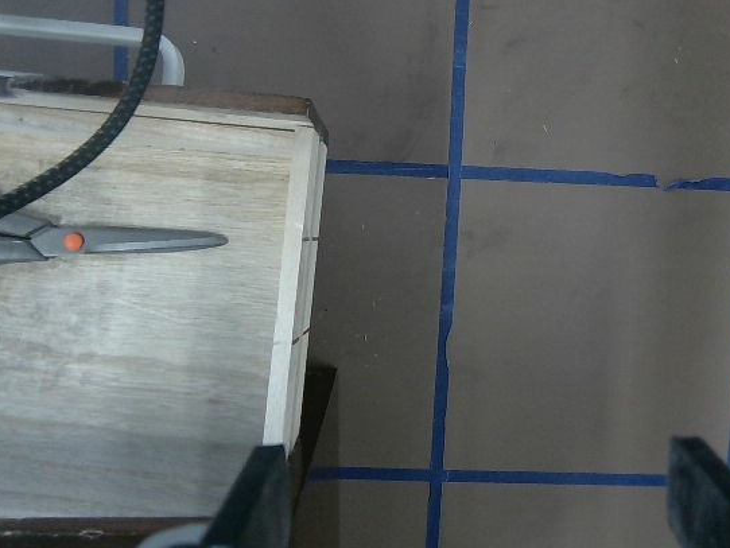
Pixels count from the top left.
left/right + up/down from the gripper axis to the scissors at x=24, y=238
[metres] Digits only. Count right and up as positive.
-0.234, 0.032
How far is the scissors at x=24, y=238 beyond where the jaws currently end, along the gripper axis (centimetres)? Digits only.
18.4
